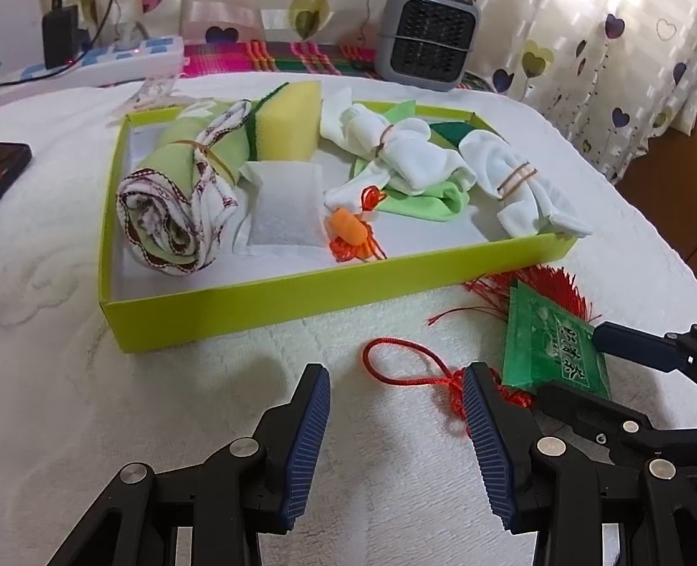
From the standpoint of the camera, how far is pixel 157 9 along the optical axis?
1.163 feet

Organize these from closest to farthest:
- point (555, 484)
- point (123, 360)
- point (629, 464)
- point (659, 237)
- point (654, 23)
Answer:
point (555, 484) → point (629, 464) → point (123, 360) → point (659, 237) → point (654, 23)

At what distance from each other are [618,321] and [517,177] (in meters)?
0.13

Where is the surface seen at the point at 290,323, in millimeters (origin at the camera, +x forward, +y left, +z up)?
(174, 27, -18)

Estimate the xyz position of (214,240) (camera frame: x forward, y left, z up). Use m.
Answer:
(0.160, 0.059, 0.018)

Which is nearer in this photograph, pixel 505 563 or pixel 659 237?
pixel 505 563

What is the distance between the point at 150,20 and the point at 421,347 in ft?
1.66

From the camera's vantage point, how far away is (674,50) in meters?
0.49

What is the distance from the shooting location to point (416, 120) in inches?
8.63

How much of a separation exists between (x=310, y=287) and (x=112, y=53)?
396 millimetres

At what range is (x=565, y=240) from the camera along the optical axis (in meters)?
0.22

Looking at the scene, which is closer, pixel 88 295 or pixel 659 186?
pixel 88 295

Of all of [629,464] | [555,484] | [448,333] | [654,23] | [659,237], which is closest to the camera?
[555,484]

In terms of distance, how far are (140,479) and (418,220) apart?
204 millimetres

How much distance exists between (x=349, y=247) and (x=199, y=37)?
42.5 centimetres

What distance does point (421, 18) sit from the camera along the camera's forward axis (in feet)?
1.18

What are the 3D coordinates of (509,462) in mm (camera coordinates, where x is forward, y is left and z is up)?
(70, -33, -39)

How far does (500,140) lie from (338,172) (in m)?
0.11

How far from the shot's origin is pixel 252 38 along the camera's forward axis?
437mm

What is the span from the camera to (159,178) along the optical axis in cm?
14.2

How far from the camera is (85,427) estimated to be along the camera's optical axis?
12.1 cm

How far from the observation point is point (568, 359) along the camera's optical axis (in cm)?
16.9

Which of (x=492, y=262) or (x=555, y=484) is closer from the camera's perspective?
(x=555, y=484)
